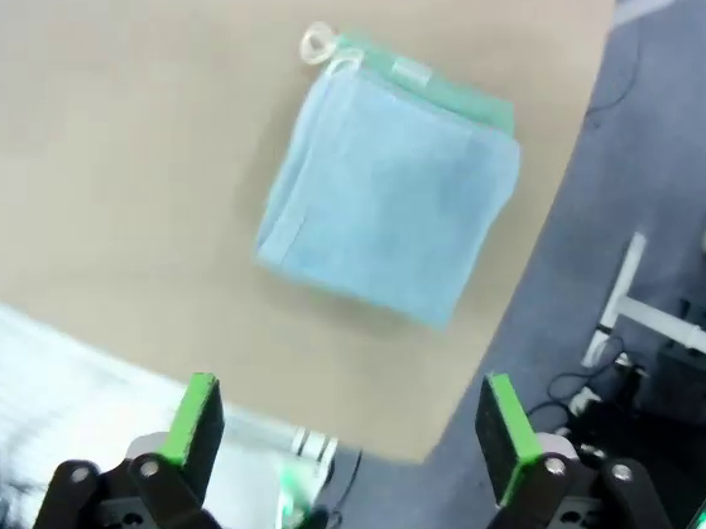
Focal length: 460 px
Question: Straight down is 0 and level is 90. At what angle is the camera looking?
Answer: 13°.

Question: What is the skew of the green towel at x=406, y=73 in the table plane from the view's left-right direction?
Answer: 22°.

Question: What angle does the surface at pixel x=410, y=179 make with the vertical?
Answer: 86°.

